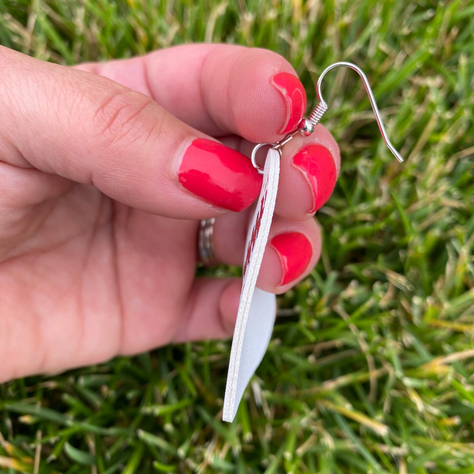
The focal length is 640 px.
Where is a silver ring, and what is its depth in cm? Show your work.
Pixel: (207, 242)
Endpoints: (205, 219), (208, 266)
Size in the image = √((208 - 205)² + (266 - 219)²) = 47 px
Actual size ≈ 1.2 cm
Distance from the camera = focal length · actual size / size in the image = 640 · 1.2 / 47 = 16.3 cm
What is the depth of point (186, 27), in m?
0.185
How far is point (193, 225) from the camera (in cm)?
15.9
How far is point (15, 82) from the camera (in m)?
0.115
